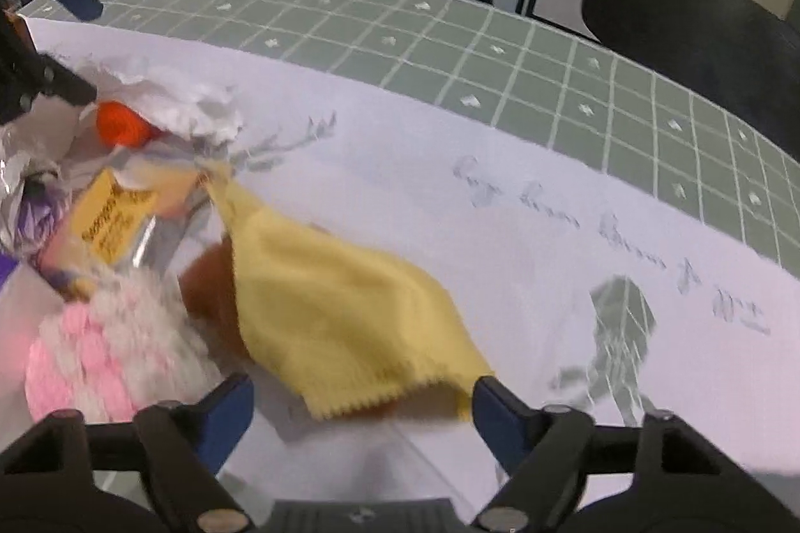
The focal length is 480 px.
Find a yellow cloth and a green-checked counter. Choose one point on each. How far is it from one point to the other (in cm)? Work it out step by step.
Yellow cloth: pixel (334, 324), depth: about 20.0 cm
Green-checked counter: pixel (436, 30), depth: about 42.2 cm
Gap in the image plane: about 26.9 cm
Depth gap = 42.2 - 20.0 = 22.2 cm
Straight-line distance = sqrt(gap in the image plane^2 + depth gap^2) = sqrt(26.9^2 + 22.2^2) = 34.9 cm
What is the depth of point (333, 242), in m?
0.22
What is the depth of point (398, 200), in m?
0.30
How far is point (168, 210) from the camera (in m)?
0.26
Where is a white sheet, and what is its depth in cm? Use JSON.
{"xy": [500, 196], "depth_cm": 30.7}
